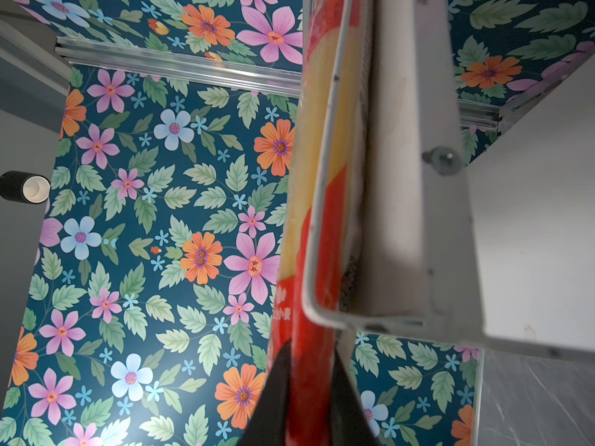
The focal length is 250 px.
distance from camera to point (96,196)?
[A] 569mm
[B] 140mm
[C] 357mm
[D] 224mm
[A]
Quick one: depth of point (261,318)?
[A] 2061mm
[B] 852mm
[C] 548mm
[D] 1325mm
[C]
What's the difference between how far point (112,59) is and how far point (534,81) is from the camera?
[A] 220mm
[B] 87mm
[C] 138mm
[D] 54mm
[C]
